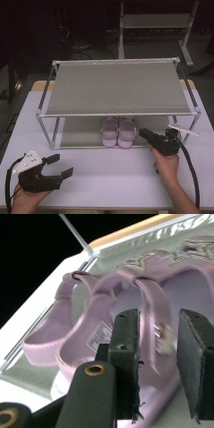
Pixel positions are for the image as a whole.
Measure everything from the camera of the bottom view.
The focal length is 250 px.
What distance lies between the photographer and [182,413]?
147 mm

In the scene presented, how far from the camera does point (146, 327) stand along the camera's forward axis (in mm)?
123

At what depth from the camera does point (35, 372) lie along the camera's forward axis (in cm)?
30.8

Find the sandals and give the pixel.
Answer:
(178, 281)

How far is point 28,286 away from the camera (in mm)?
1206

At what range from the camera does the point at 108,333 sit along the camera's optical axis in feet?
0.612

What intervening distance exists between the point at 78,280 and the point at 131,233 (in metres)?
0.282

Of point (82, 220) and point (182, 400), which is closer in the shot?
point (182, 400)

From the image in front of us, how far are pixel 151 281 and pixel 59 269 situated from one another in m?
0.452

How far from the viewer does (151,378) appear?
12.3 cm

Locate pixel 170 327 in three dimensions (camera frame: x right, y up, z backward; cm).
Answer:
(3.2, -0.3, -12.4)

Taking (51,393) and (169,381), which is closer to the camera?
(169,381)

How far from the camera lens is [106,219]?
1.548 m

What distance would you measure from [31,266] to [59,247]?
181 mm

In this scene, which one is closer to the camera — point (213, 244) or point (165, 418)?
point (165, 418)

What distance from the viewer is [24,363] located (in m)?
0.344

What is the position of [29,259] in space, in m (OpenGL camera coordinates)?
(-0.355, 0.286, -1.199)

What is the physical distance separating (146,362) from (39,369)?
8.26 inches
